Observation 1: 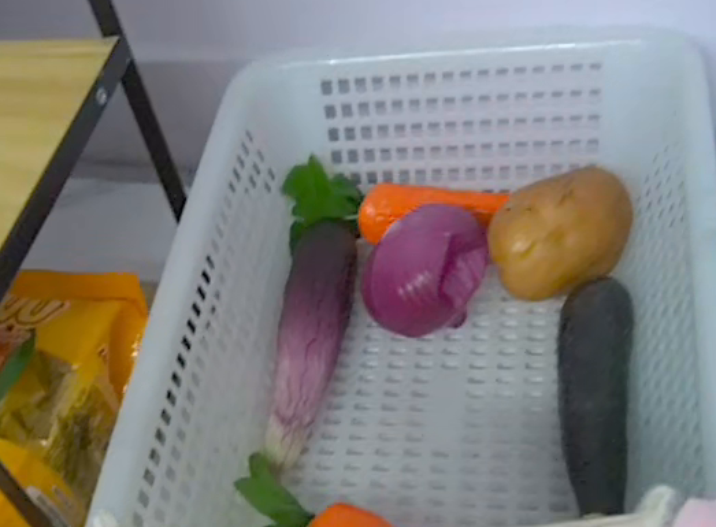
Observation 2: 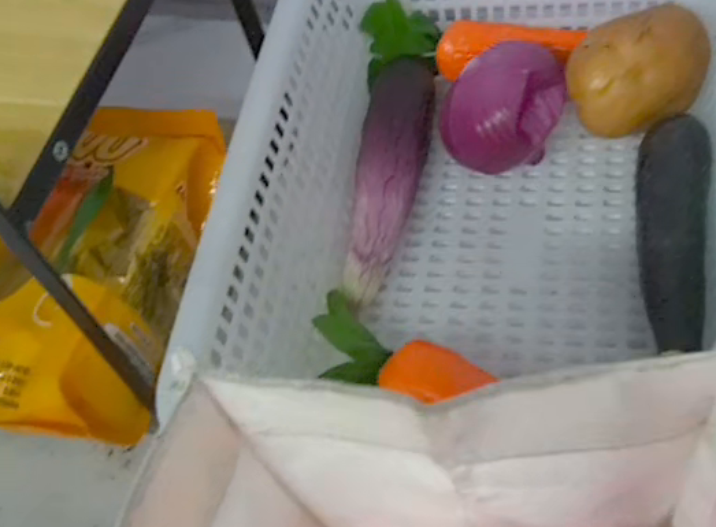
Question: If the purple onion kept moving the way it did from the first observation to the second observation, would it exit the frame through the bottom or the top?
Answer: The top

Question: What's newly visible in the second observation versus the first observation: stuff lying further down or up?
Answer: Down

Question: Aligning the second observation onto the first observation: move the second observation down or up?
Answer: Down

